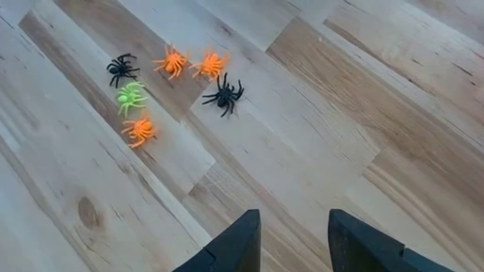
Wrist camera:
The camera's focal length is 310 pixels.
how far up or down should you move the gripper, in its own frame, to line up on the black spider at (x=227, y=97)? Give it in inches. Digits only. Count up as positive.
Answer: +1.0
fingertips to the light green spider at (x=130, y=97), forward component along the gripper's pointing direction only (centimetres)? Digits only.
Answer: 17.7
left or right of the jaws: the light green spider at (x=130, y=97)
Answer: left
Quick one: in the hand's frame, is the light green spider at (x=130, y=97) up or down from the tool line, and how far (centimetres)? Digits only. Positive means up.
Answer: +2.2
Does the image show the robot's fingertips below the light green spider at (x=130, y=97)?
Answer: yes
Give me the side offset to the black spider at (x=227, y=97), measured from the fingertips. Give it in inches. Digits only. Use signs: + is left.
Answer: +1.8
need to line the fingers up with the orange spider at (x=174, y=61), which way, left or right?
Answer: left
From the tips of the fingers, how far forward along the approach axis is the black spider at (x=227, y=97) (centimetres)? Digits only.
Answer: 15.3
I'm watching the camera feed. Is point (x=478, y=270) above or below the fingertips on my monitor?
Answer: below
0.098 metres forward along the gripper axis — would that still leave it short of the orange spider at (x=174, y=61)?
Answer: yes
